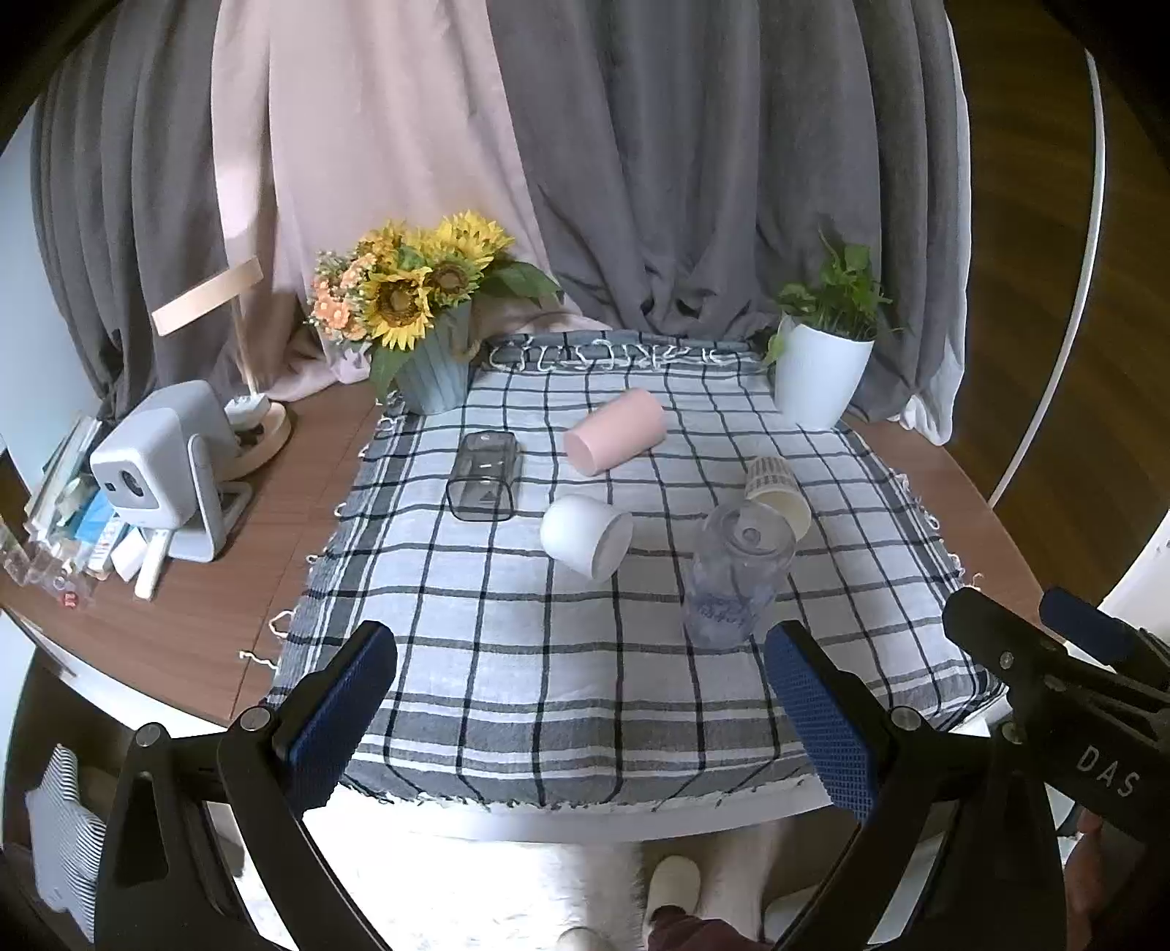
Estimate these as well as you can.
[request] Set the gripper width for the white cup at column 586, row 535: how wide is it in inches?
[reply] 3.2
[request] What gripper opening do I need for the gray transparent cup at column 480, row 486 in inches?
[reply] 2.9
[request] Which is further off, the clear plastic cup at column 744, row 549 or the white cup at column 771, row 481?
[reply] white cup
